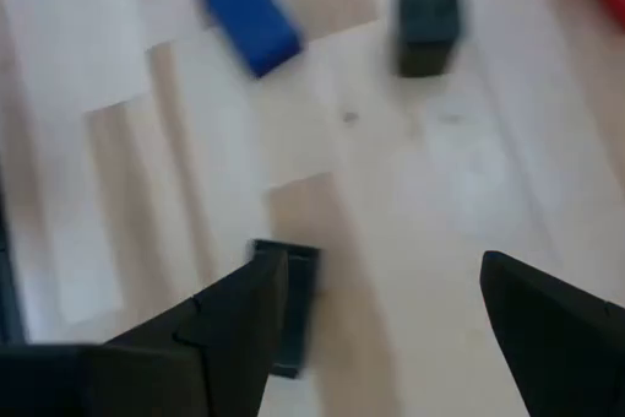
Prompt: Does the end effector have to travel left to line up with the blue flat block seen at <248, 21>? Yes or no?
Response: yes

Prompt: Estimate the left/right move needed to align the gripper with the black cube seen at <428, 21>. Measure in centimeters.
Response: right by 2.4

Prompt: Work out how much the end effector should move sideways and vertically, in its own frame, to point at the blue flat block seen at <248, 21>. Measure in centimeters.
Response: left by 6.2 and up by 6.9

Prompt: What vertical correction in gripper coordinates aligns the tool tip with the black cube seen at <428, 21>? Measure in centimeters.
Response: up by 6.7

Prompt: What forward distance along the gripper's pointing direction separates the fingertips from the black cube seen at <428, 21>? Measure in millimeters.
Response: 94

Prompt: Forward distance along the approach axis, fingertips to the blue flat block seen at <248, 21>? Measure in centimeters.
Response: 12.5

